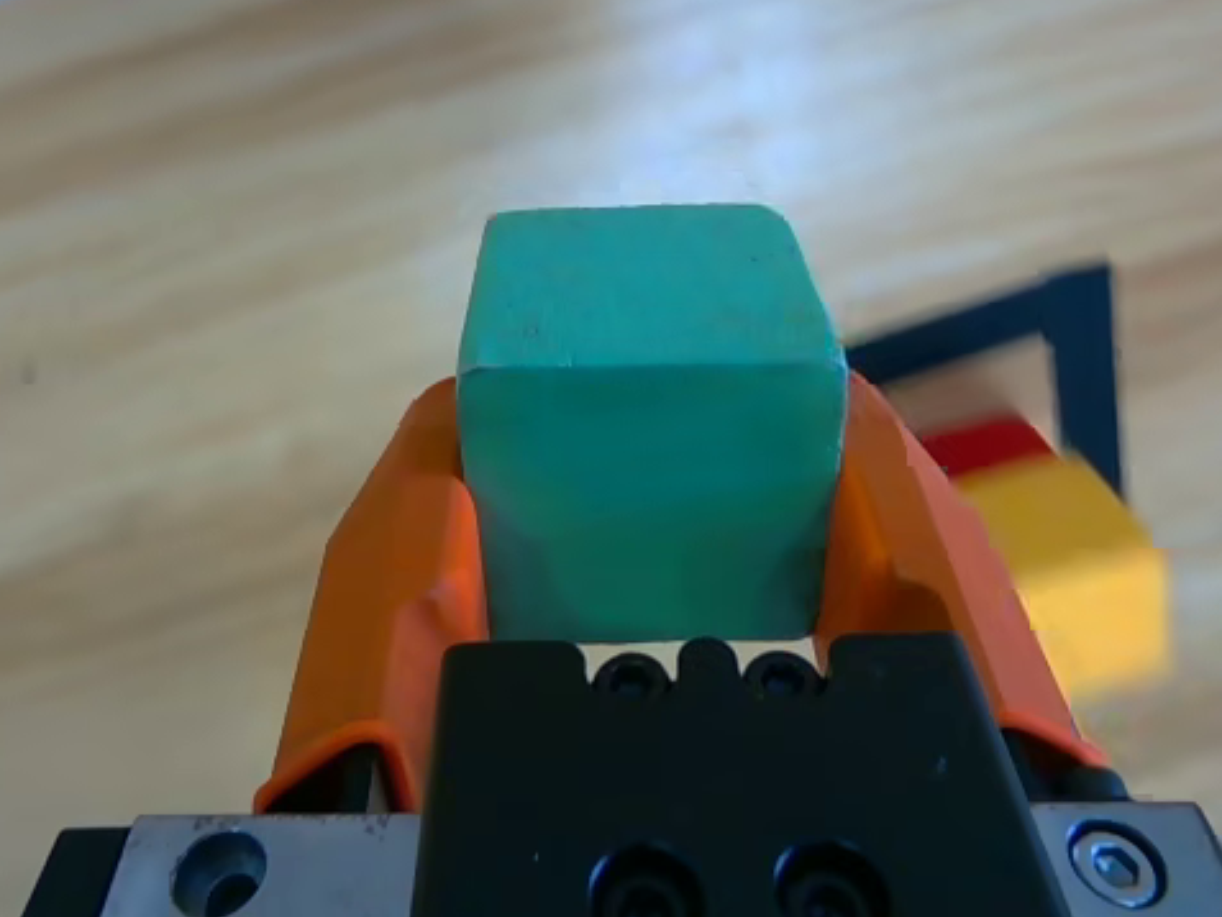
How wide does the hand have to open to take the green cube located at (x=644, y=413)? about 4.2 centimeters
how far away is the yellow cube located at (x=1072, y=572) from the camera in this shot about 22.3 centimeters
Depth-wise, the green cube located at (x=644, y=413) or the red cube located at (x=985, y=444): which comes first? the green cube
So how far is the black tape rectangle located at (x=1028, y=321) from the red cube located at (x=985, y=444)? about 3.6 centimeters
